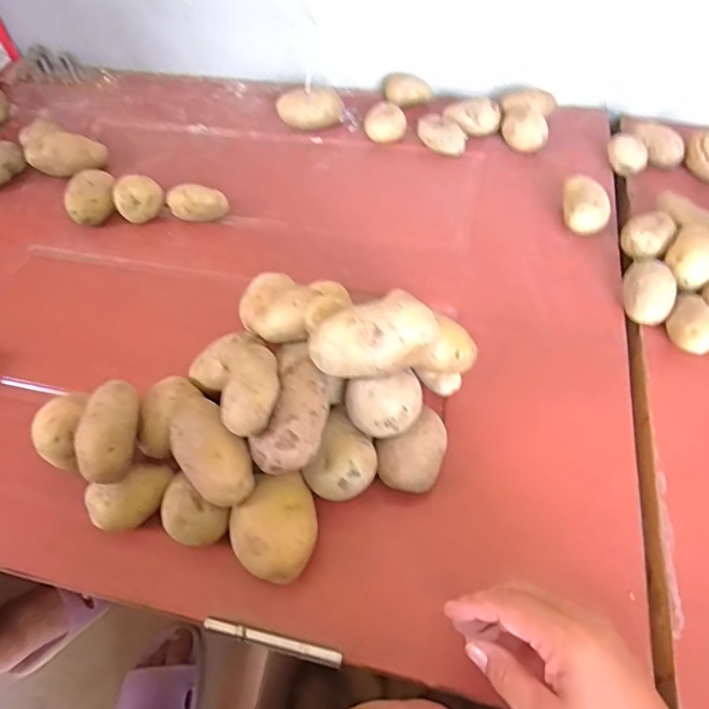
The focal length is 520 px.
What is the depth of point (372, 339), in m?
0.372
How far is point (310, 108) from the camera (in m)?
0.729
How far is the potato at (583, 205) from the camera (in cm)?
60.4
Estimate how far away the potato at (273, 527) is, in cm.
40.1
